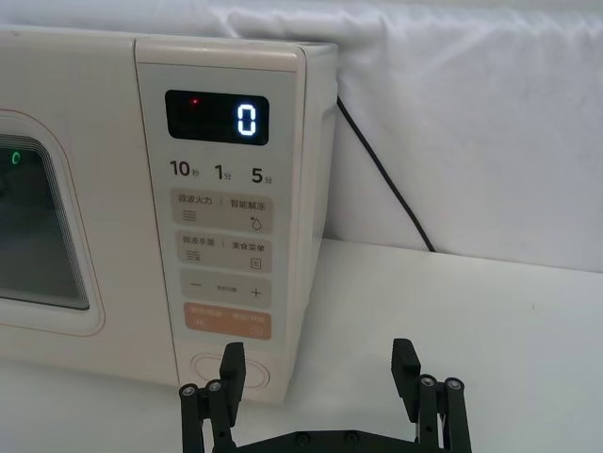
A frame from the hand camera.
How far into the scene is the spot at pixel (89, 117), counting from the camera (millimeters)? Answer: About 194 millimeters from the camera.
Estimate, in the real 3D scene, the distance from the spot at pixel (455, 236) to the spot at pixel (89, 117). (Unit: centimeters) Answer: Roughly 45.1 centimeters in a straight line.
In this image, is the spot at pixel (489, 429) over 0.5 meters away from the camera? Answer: no
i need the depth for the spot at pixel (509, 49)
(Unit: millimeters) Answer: The depth is 387 millimeters.
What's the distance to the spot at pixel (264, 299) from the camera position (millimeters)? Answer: Depth: 231 millimeters.
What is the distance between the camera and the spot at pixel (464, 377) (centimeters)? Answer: That's 32.8 centimeters.
